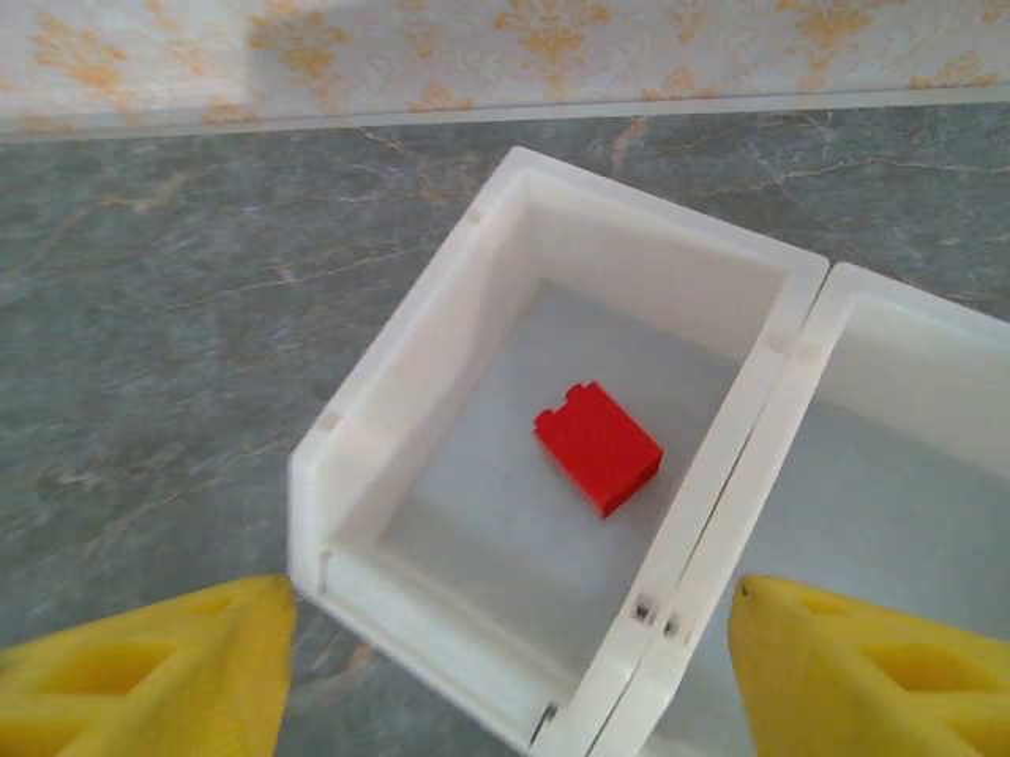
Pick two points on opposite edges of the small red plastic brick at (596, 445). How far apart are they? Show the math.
Actual span: about 3.2 cm
Edge pixels: (565, 472), (630, 418)
Span in pixels = sqrt((630 - 565)^2 + (472 - 418)^2) = 85 px
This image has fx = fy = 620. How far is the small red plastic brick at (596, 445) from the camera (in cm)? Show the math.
Distance from the camera = focal length * actual span / span in pixels = 620 * 3.2 / 85 = 23.3 cm
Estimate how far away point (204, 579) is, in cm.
26.7
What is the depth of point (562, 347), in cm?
28.2
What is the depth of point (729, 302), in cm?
22.6
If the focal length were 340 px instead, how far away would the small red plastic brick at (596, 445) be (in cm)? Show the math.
Distance from the camera = focal length * actual span / span in pixels = 340 * 3.2 / 85 = 12.8 cm
